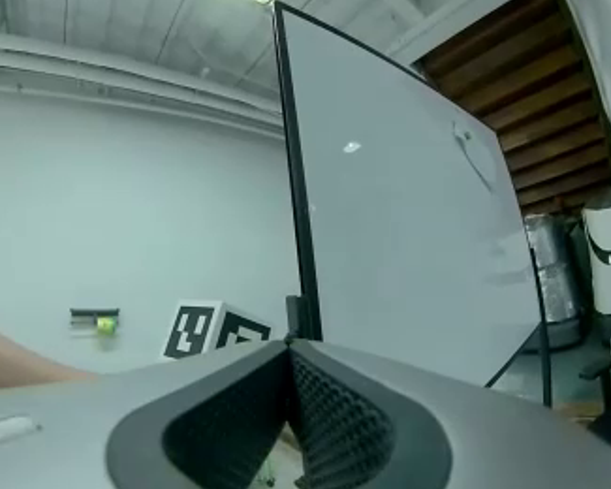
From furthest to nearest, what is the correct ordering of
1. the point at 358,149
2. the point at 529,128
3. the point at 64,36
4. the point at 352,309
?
1. the point at 529,128
2. the point at 64,36
3. the point at 358,149
4. the point at 352,309

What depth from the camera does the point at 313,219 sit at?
0.406 meters

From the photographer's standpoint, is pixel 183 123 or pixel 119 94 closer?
pixel 119 94

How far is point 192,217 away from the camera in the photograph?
200.1 centimetres

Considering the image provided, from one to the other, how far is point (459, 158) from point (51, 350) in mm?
2187

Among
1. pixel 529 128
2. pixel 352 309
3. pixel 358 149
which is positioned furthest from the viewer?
pixel 529 128

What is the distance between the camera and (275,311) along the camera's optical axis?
7.488 ft

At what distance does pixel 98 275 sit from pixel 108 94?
1.327m

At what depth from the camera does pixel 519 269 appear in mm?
903

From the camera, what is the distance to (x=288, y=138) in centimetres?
41.7

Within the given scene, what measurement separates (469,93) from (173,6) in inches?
94.50

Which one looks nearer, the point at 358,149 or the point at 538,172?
the point at 358,149

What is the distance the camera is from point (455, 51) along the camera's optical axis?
1728 millimetres

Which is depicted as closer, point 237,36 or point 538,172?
point 237,36

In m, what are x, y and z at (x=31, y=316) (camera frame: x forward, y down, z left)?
(1.247, 0.483, 1.581)

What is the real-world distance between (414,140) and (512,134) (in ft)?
7.727

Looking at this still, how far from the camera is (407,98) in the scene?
66.5 cm

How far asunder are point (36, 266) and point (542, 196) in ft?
13.471

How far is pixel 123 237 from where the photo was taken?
5.509 feet

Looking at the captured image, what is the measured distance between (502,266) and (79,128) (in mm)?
2502

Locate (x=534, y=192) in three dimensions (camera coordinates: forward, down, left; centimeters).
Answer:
(238.6, -44.3, -228.5)

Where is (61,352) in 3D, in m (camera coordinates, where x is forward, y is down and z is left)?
(1.316, 0.686, 1.408)

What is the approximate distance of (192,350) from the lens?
22.9cm
